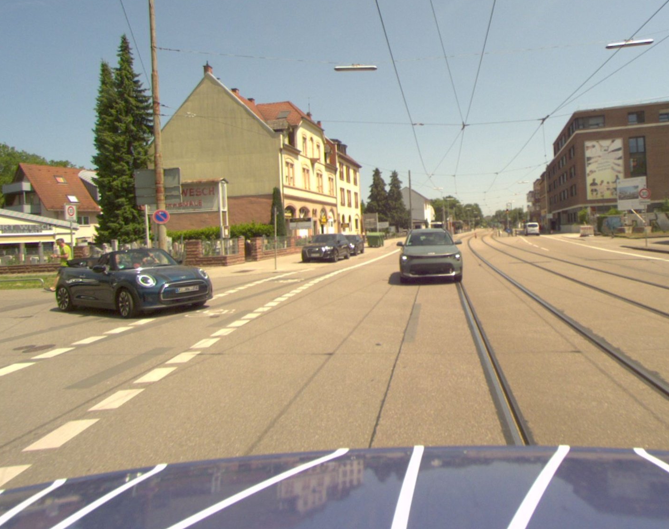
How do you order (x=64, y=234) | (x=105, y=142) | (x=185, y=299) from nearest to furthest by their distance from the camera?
1. (x=185, y=299)
2. (x=64, y=234)
3. (x=105, y=142)

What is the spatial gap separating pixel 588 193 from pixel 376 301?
57.4 m

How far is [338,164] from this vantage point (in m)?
53.0

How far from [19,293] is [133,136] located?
26994 millimetres

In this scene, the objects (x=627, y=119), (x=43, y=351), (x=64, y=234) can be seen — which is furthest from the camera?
(x=627, y=119)

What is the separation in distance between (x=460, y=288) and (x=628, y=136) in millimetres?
57178

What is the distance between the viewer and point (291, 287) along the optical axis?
566 inches

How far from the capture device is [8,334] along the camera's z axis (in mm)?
9763

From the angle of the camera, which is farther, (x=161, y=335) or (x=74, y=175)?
(x=74, y=175)

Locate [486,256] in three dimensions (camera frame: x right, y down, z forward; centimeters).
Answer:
(800, -41, 2111)

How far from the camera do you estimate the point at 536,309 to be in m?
7.74

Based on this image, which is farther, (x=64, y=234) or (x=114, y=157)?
(x=114, y=157)

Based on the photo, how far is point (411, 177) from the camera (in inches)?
2952

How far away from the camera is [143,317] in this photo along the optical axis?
30.7 feet

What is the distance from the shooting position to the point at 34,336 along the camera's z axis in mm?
9245

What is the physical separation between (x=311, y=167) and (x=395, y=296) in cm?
3628

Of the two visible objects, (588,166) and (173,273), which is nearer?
(173,273)

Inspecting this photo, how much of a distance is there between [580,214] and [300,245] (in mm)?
42182

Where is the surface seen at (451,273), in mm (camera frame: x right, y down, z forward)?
(3574, 257, 12421)

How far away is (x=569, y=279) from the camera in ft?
36.3

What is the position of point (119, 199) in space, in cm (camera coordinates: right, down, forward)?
(-1714, -558, 3976)

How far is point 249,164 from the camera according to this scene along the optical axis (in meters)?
39.0

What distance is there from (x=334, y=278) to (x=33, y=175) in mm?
57017
